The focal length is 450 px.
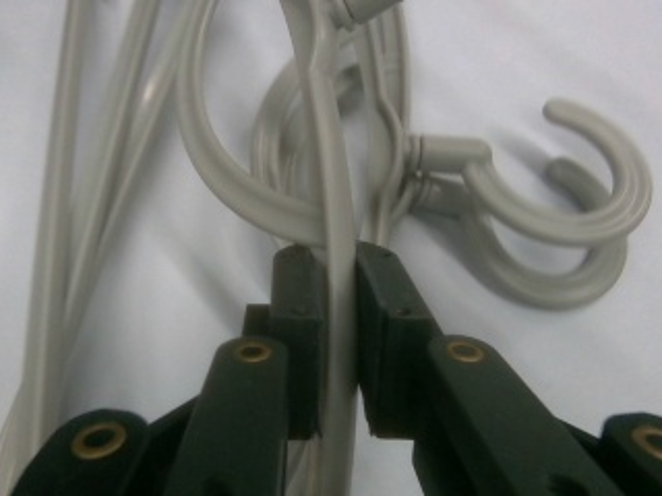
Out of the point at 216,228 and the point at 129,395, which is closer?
the point at 129,395

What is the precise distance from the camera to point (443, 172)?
16.0cm

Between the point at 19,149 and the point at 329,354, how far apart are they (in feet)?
0.511

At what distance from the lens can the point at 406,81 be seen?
18.9 centimetres

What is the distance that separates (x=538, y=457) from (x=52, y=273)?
0.504ft

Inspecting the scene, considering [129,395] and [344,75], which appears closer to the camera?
[129,395]

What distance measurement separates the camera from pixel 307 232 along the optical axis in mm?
105

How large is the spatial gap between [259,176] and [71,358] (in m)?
0.090

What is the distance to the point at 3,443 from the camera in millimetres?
125

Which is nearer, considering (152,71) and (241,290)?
(241,290)

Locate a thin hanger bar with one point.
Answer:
(323, 135)

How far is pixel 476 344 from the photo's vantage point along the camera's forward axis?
0.242 feet

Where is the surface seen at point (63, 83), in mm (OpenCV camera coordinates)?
(-113, -69, 179)

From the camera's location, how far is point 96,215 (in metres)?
0.157

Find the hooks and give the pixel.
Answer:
(578, 207)

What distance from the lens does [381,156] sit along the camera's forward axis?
165mm

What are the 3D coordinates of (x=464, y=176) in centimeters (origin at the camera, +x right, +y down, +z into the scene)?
(4.5, -2.4, 15.7)

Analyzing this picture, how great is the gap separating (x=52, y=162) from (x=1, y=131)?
2.9 centimetres

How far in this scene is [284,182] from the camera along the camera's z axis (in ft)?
0.543
